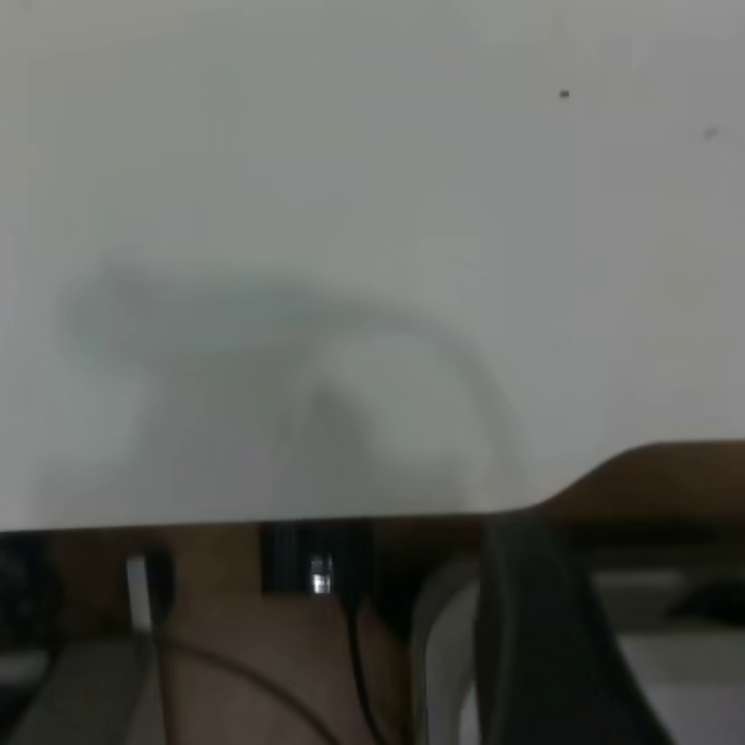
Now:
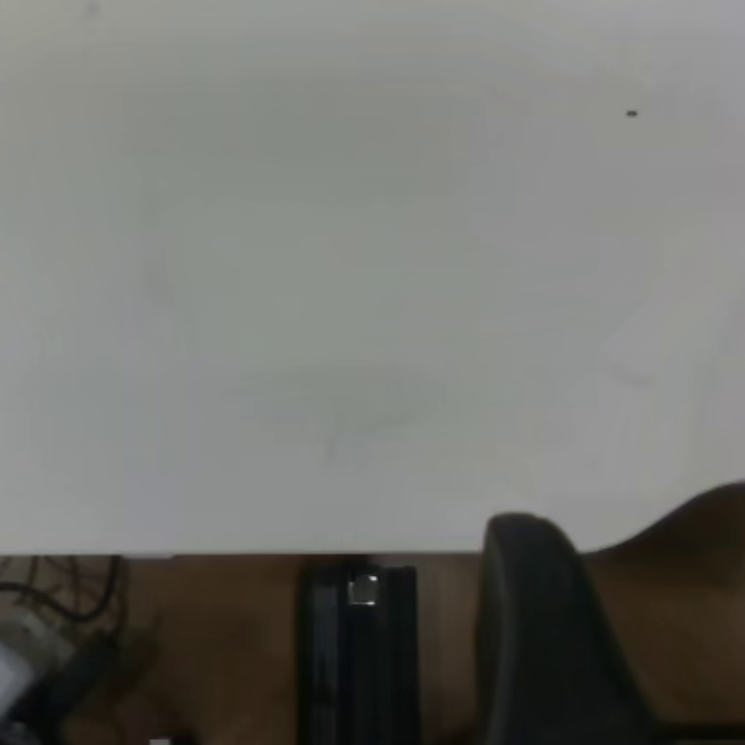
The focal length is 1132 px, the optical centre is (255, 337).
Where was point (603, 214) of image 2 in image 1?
[527, 198]
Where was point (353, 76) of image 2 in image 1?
[286, 62]
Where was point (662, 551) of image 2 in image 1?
hidden
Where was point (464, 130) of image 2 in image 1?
[396, 116]
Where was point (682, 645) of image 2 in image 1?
hidden
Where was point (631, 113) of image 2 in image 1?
[561, 94]
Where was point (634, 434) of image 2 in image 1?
[551, 408]
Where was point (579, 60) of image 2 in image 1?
[508, 41]
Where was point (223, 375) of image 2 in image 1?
[172, 363]
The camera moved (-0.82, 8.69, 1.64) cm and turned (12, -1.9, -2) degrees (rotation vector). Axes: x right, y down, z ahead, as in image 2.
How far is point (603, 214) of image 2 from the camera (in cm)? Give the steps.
In image 1: (527, 198)
Lens distortion: small
Corrected for the turn = (527, 198) rotated by (-12, 1.9, 2) degrees = (567, 446)
Shift in y = 446 - 214 = 232 px
Pixels from centre = 446 - 337 = 109 px
Depth = (focal length · move down - pixels from centre · move ahead) / shift = (1132 · 8.69 - 109 · 1.64) / 232 = (9837.08 - 178.76) / 232 = 9658.32 / 232 = 41.6 cm
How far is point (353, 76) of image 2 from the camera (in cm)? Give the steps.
In image 1: (286, 62)
Lens distortion: small
Corrected for the turn = (286, 62) rotated by (-12, 1.9, 2) degrees = (328, 306)
Shift in y = 306 - 76 = 230 px
Pixels from centre = 306 - 337 = -31 px
Depth = (focal length · move down - pixels from centre · move ahead) / shift = (1132 · 8.69 - (-31) · 1.64) / 230 = (9837.08 - (-50.84)) / 230 = 9887.92 / 230 = 43.0 cm
